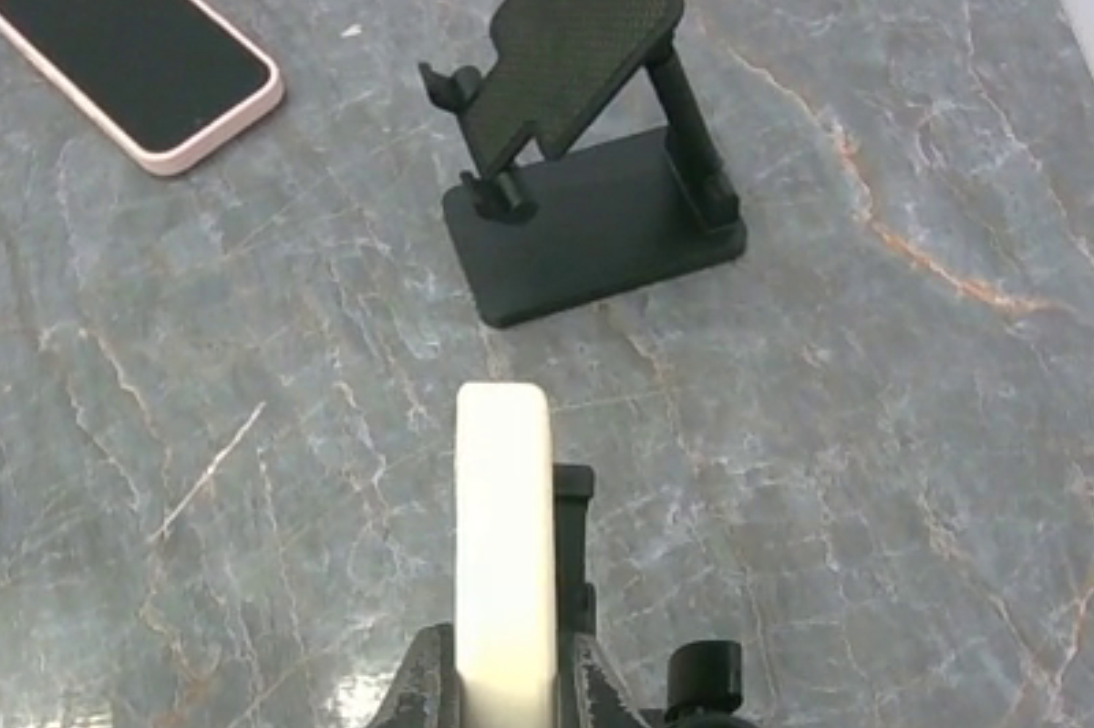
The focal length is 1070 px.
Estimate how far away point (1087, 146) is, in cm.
45.3
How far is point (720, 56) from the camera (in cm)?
48.3
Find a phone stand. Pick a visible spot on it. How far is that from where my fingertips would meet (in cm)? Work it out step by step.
Where the fingertips would meet: pixel (517, 671), depth ≈ 14.9 cm
Phone stand: pixel (556, 234), depth ≈ 43.9 cm
Forward = object depth − fingertip depth = 43.9 − 14.9 = 29.0 cm
Right of the fingertips ≈ 1.2 cm
Down from the fingertips ≈ -13.9 cm
Straight-line distance = √(forward² + right² + down²) = √(29.0² + 1.2² + (-13.9)²) = 32.2 cm
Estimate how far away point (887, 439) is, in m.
0.403
